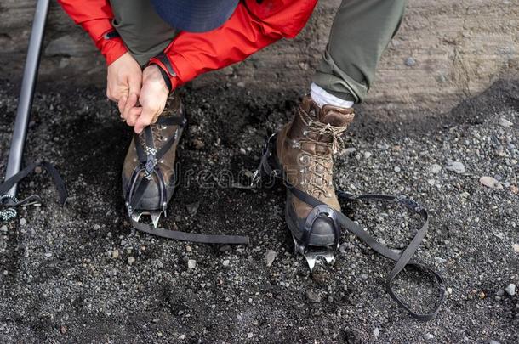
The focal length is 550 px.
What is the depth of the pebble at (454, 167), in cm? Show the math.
Opposite edges: (446, 165), (465, 171)
Actual span ≈ 9.0 cm
Span in the image = √((465 - 446)² + (171 - 165)²) = 20 px
Distance = focal length · actual span / span in the image = 550 · 9.0 / 20 = 247.5 cm
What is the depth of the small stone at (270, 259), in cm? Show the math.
Opposite edges: (274, 250), (266, 265)
Actual span ≈ 6.8 cm
Span in the image = √((274 - 266)² + (265 - 250)²) = 17 px
Distance = focal length · actual span / span in the image = 550 · 6.8 / 17 = 220.0 cm
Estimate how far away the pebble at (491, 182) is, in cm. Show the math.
Opposite edges: (479, 178), (502, 187)
Actual span ≈ 11.1 cm
Span in the image = √((502 - 479)² + (187 - 178)²) = 25 px
Distance = focal length · actual span / span in the image = 550 · 11.1 / 25 = 244.2 cm
